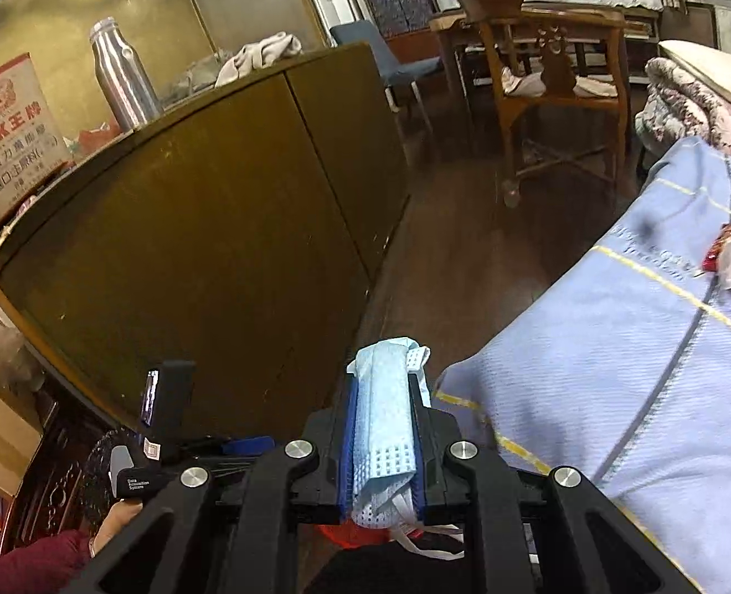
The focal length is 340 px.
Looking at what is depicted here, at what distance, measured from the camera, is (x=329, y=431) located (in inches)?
3.32

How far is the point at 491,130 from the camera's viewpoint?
1.752 meters

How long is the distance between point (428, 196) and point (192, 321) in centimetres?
116.3

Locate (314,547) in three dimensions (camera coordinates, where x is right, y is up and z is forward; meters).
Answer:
(-0.107, -0.493, 0.536)

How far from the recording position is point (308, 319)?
663mm

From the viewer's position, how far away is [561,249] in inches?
35.57

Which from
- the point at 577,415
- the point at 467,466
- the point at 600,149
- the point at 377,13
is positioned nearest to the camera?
the point at 467,466

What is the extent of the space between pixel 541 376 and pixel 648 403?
0.065m

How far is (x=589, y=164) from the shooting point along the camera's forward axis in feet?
3.721

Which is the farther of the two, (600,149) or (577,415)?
(600,149)

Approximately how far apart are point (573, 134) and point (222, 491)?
2095 mm

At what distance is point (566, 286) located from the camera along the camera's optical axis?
199 mm

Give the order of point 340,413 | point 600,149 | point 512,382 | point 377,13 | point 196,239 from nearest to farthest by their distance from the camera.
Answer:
point 340,413
point 512,382
point 196,239
point 600,149
point 377,13

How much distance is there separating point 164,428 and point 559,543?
9.42 inches

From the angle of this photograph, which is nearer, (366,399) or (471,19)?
(366,399)

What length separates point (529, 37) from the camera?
3.419 feet

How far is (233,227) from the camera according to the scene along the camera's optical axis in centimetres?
47.6

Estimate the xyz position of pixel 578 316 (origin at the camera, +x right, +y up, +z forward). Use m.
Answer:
(0.130, -0.012, 0.180)

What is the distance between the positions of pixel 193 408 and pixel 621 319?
1.532 ft

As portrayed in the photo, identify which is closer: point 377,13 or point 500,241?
point 500,241

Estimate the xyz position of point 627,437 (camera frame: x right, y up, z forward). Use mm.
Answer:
(126, -69, 119)

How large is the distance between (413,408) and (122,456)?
20.7cm

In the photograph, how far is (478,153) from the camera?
5.091 ft
